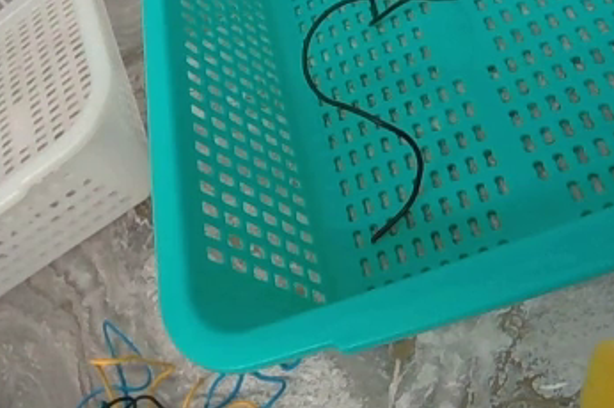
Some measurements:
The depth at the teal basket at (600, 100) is 312 mm.
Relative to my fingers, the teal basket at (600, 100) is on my right.
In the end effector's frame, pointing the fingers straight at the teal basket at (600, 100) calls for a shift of 165 mm right and 54 mm down.
